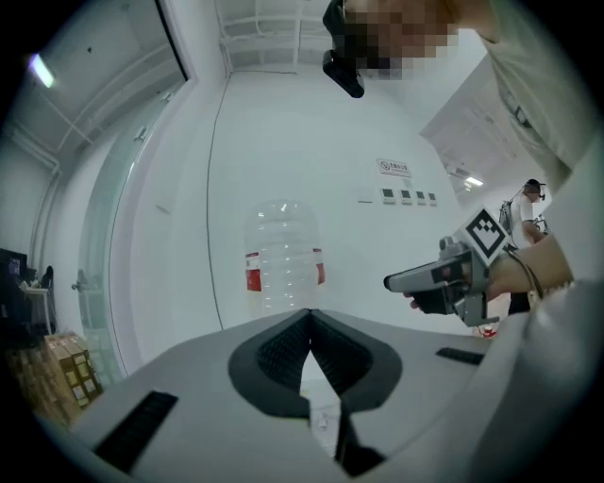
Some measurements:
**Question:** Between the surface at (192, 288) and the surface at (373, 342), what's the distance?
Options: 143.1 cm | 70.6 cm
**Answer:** 70.6 cm

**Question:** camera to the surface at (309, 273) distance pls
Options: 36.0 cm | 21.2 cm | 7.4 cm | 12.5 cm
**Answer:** 36.0 cm

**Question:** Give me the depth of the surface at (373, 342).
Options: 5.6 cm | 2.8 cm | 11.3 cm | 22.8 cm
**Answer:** 5.6 cm

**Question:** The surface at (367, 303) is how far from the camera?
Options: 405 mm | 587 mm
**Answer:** 587 mm

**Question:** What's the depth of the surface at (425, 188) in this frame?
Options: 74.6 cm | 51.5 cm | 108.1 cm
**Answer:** 74.6 cm

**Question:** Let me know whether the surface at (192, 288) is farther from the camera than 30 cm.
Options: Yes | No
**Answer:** Yes

